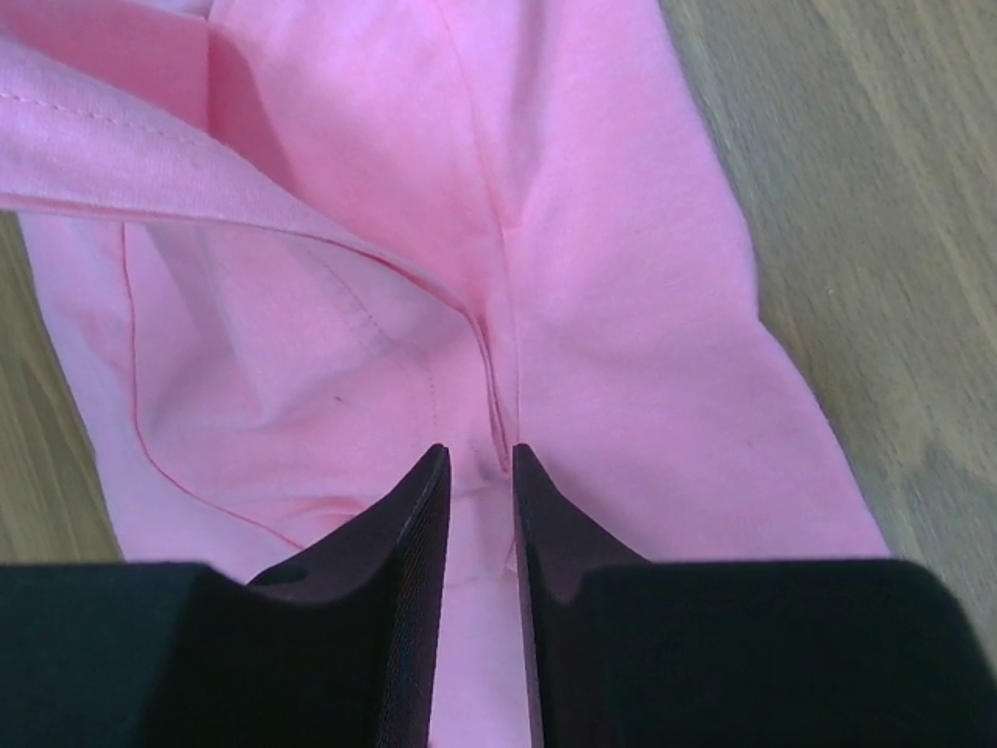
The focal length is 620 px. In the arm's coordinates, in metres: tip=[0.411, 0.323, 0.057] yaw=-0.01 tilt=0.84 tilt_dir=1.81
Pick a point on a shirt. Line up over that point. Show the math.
Shirt: at (592, 250)
Where the gripper would land: (509, 439)
Offset right in the picture ≈ 0.024 m
Offset up in the picture ≈ 0.052 m
Picture right, in the arm's axes = (cos(yaw), sin(yaw)) = (cos(-0.01), sin(-0.01)) = (1.000, -0.010)
Picture up, in the arm's axes = (-sin(yaw), cos(yaw)) = (0.010, 1.000)
Move = offset right * picture right + offset up * picture up = 0.024 * (1.000, -0.010) + 0.052 * (0.010, 1.000) = (0.025, 0.052) m
Goal = tip + move = (0.411, 0.323) + (0.025, 0.052) = (0.436, 0.375) m
Distance to move = sqrt(0.025^2 + 0.052^2) = 0.058 m
Lined up before moving (within 0.02 m)? 0.058 >= 0.02, so no
